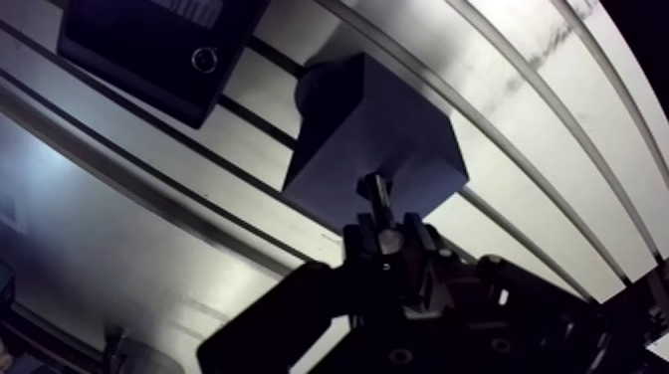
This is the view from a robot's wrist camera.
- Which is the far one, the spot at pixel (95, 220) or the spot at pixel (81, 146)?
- The spot at pixel (95, 220)
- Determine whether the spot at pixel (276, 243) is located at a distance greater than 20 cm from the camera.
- Yes
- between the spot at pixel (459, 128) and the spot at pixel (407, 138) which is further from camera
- The spot at pixel (459, 128)
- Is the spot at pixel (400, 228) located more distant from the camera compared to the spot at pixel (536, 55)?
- No
